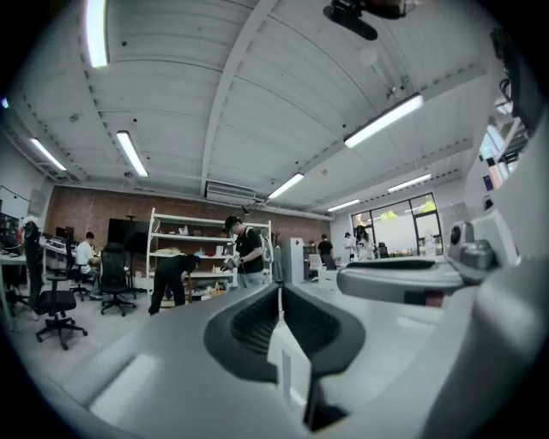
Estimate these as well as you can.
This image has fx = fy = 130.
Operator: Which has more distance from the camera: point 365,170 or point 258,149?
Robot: Point 365,170 is deeper.
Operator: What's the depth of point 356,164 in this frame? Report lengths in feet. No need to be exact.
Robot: 8 ft.
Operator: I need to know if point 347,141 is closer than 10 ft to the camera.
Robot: yep
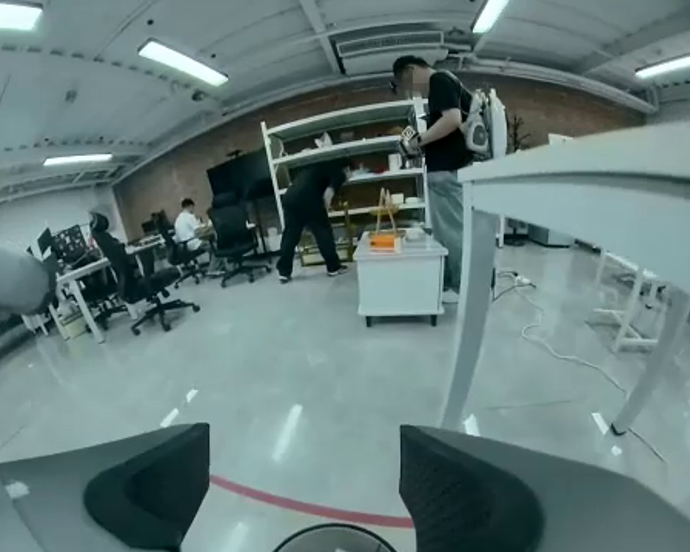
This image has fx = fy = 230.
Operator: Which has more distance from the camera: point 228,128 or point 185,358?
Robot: Point 228,128 is deeper.
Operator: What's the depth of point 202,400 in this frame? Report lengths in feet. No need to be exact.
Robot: 3 ft.
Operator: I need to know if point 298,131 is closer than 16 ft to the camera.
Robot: yep
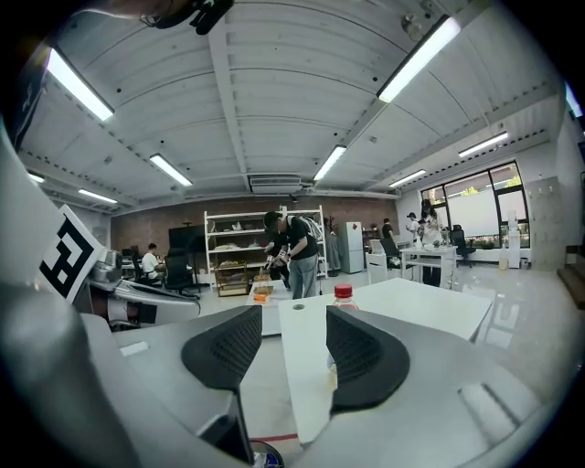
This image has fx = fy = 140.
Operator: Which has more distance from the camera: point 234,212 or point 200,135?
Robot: Point 234,212 is deeper.
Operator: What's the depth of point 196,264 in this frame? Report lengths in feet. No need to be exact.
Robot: 11 ft.
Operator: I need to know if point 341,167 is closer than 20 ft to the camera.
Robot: yep
